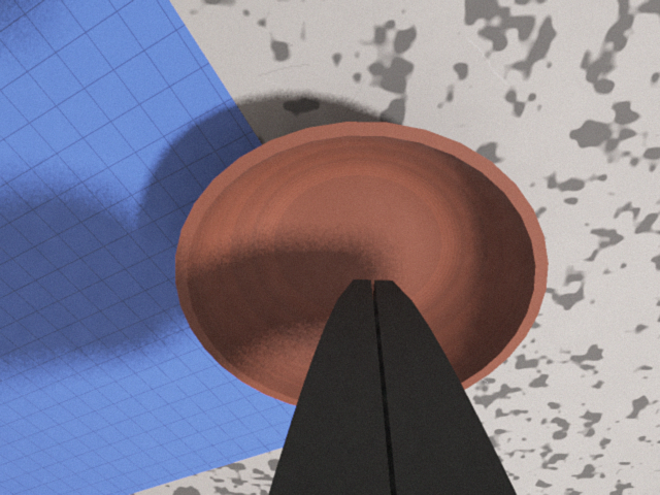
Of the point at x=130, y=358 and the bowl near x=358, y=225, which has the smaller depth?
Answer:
bowl near x=358, y=225
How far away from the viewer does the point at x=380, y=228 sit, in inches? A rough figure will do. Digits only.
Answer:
6
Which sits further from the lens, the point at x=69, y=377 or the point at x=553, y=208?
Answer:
point at x=69, y=377
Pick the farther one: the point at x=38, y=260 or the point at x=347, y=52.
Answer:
point at x=38, y=260
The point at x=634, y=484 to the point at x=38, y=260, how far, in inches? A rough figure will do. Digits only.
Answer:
10
